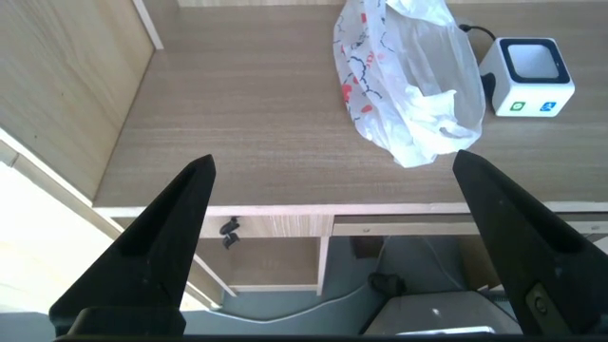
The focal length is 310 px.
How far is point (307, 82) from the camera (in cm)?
53.5
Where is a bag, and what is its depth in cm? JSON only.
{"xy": [438, 99], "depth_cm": 34.0}
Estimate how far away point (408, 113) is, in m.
0.36
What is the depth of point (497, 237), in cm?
10.0
